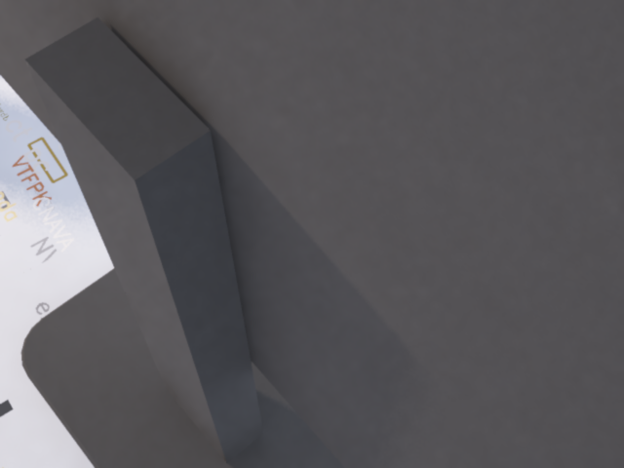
<question>Under 680 millimetres from the camera, pixel (x=23, y=295)?
a) No b) Yes</question>
<answer>b</answer>
<question>Depth to pixel (x=256, y=378), please.
a) 488 millimetres b) 248 millimetres c) 961 millimetres</question>
<answer>a</answer>
<question>How far is pixel (x=92, y=304) from me, looking through this camera?
a) 945 millimetres b) 512 millimetres</question>
<answer>b</answer>
<question>Can you tell how far pixel (x=96, y=393) is from the camera?
a) 484 millimetres b) 832 millimetres</question>
<answer>a</answer>
<question>What's the range from the camera to pixel (x=219, y=431)?
a) 860 millimetres b) 420 millimetres c) 1759 millimetres</question>
<answer>b</answer>
